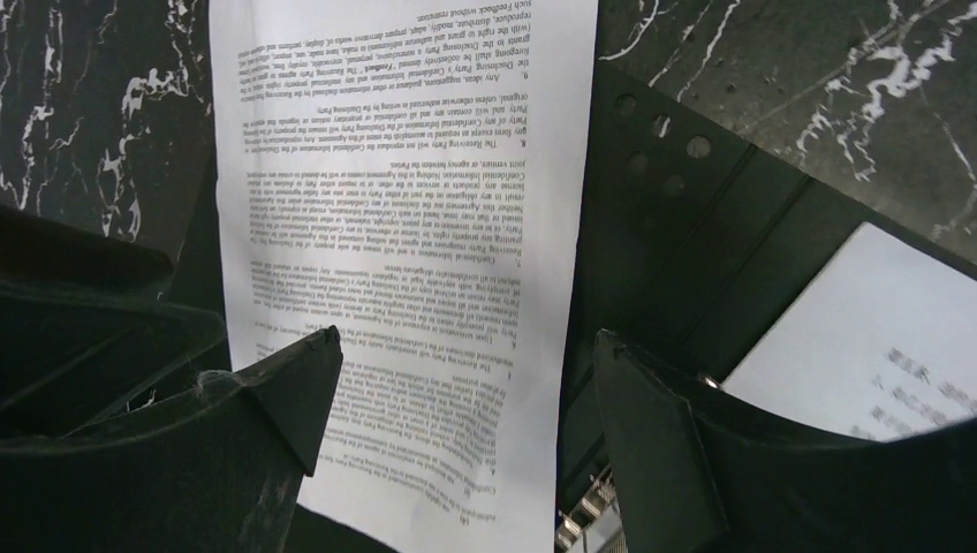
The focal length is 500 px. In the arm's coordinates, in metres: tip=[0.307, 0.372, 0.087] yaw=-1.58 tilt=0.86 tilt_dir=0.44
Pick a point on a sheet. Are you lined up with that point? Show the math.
Sheet: at (401, 108)
Going straight down, the gripper lands at: (538, 307)
Offset right in the picture ≈ -0.064 m
Offset up in the picture ≈ 0.085 m
Picture right, in the arm's axes = (cos(yaw), sin(yaw)) = (cos(-1.58), sin(-1.58)) = (-0.009, -1.000)
Picture up, in the arm's axes = (-sin(yaw), cos(yaw)) = (1.000, -0.009)
Move = offset right × picture right + offset up × picture up = -0.064 × (-0.009, -1.000) + 0.085 × (1.000, -0.009) = (0.086, 0.063) m
New position = tip + move = (0.307, 0.372) + (0.086, 0.063) = (0.393, 0.435) m
Length of the move = √(0.086² + 0.063²) = 0.107 m
Lined up (within 0.02 m)? 0.107 ≥ 0.02, so no
